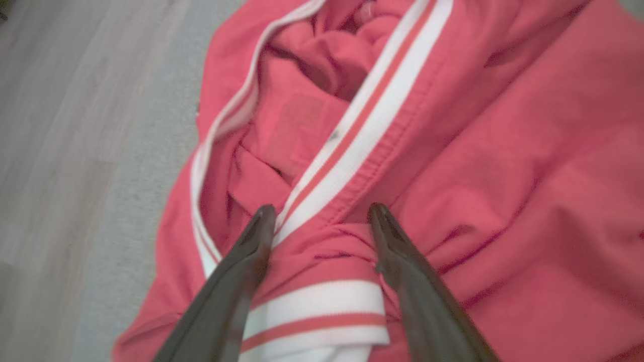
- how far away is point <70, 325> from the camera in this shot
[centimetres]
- It's roughly 55.2 centimetres from the lens.
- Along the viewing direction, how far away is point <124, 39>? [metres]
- I'd say 0.753 metres.
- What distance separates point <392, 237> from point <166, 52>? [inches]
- Somewhere around 35.4 inches.
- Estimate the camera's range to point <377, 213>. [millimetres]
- About 95 millimetres from the camera.
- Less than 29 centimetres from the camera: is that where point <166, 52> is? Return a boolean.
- False
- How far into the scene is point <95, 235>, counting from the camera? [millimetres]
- Roughly 595 millimetres.
